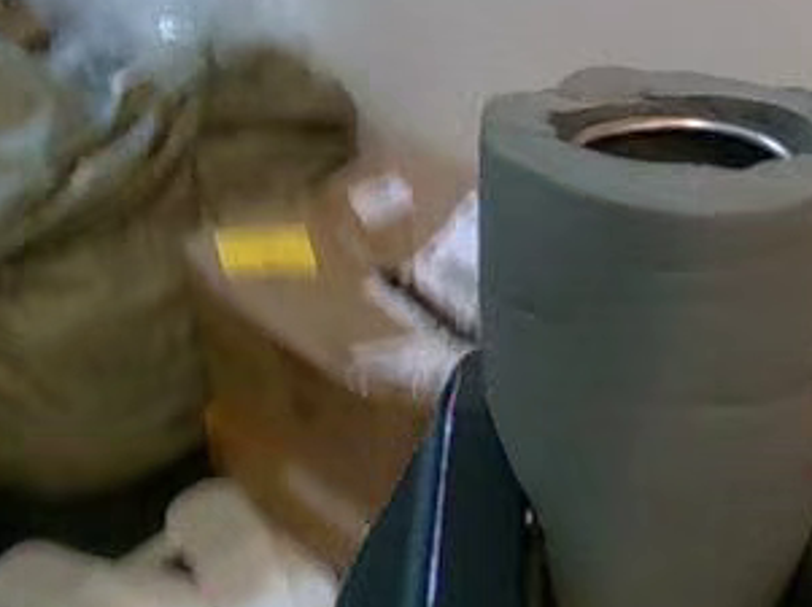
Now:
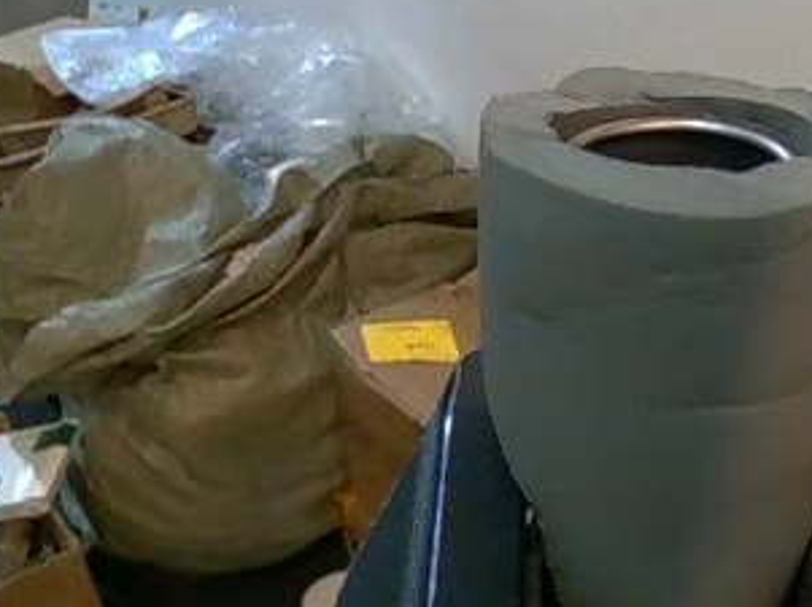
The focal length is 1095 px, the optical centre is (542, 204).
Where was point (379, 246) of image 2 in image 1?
[231, 153]
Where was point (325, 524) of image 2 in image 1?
[187, 439]
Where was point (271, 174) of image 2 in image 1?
[113, 80]
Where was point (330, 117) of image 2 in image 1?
[177, 21]
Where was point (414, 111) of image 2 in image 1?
[266, 14]
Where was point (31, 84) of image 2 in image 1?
out of view
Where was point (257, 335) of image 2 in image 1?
[106, 249]
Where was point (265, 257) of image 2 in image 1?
[111, 166]
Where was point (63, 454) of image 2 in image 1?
out of view
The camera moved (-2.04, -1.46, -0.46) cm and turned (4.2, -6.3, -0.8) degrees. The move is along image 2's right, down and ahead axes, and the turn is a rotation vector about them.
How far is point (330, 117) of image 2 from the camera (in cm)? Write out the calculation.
Same point in image 1: (177, 21)
Lens distortion: small
Corrected for the turn = (177, 21) rotated by (-4.2, 6.3, 0.8) degrees = (311, 103)
Shift in x = 311 - 330 = -19 px
Pixels from centre = 311 - 542 = -231 px
Depth = (focal length * move right - pixels from centre * move ahead) / shift = (1095 * (-2.04) - (-231) * (-0.46)) / (-19) = (-2233.8 - 106.26) / (-19) = -2340.06 / (-19) = 123.2 cm
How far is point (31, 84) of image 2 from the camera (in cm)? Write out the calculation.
Same point in image 1: out of view, so can't triangulate
Depth by eye ~ 148.7 cm
